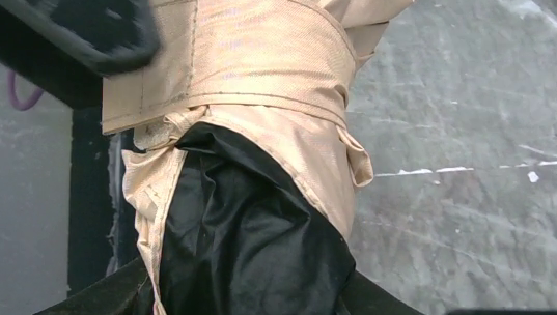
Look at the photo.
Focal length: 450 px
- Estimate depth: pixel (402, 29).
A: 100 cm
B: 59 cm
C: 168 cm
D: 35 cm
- D
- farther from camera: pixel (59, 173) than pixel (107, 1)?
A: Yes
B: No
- A
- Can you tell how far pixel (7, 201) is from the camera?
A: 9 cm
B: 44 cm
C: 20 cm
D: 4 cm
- B
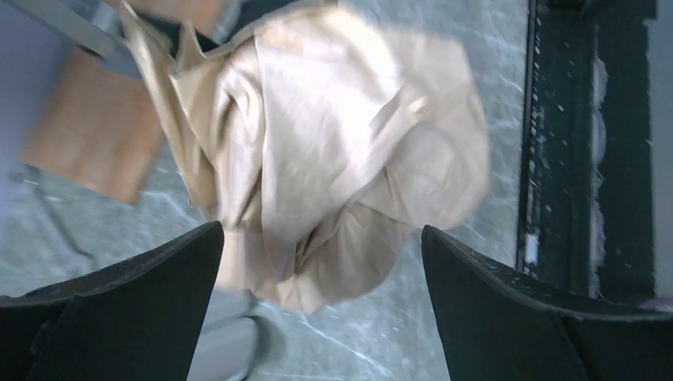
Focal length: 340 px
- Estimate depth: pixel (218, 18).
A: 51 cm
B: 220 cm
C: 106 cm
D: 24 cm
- A
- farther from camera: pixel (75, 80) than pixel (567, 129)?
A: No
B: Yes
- B
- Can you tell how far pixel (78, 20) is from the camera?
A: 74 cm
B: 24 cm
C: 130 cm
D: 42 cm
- D
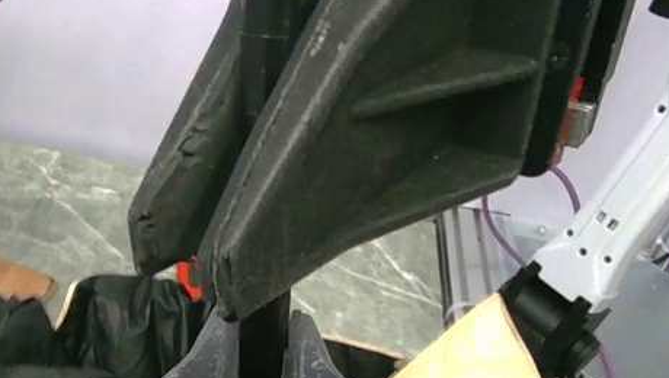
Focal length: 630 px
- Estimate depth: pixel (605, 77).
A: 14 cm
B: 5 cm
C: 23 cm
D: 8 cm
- A
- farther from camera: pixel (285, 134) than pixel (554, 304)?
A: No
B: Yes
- A
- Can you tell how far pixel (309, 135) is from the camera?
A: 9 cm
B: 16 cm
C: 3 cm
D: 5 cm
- A
